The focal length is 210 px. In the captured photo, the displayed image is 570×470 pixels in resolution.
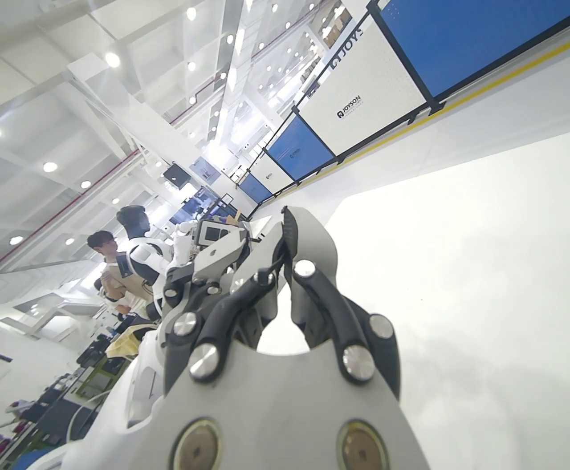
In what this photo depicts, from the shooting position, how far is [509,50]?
148.5 centimetres

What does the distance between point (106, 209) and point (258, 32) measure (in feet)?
24.615

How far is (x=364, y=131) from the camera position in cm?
260.1

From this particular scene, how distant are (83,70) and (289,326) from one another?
6.552 meters

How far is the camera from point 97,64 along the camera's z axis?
416.5 cm

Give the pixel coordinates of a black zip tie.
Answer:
(271, 266)

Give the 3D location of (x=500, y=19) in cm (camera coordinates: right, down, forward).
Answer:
(149.1, -145.4, 139.6)

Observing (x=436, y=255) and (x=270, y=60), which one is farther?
(x=270, y=60)

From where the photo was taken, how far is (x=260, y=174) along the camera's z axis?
4.675 meters

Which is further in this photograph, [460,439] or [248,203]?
[248,203]

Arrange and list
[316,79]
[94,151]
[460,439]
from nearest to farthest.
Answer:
[460,439], [316,79], [94,151]

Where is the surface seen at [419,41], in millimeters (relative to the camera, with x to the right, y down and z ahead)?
(1111, -1562, 1702)

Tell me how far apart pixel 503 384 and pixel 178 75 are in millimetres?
8202

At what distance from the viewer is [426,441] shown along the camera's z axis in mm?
199

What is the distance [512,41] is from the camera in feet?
4.724

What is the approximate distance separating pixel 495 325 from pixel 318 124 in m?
3.075

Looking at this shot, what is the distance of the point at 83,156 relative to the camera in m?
5.481

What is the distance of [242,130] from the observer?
23.444 ft
